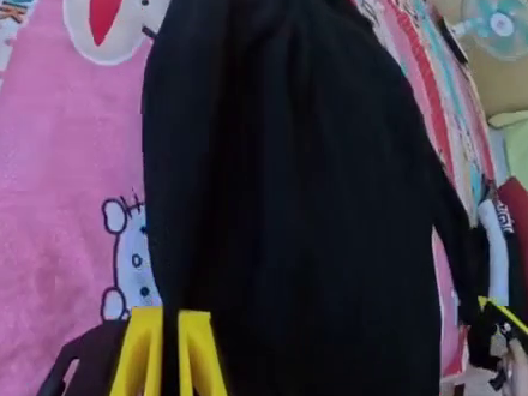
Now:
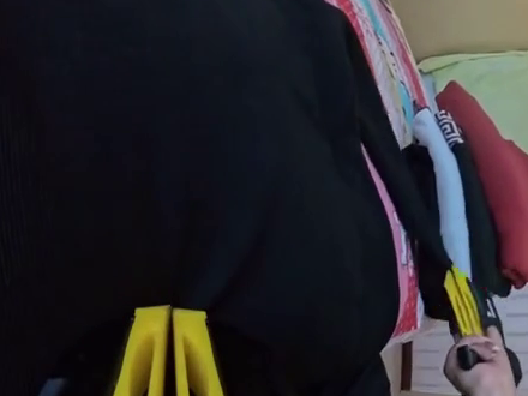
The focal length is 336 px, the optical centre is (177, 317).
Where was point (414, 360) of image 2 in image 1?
out of view
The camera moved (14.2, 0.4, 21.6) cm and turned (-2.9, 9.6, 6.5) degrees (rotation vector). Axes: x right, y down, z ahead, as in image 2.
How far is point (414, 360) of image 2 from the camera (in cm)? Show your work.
In image 1: out of view, so can't triangulate
Depth ≈ 239.3 cm
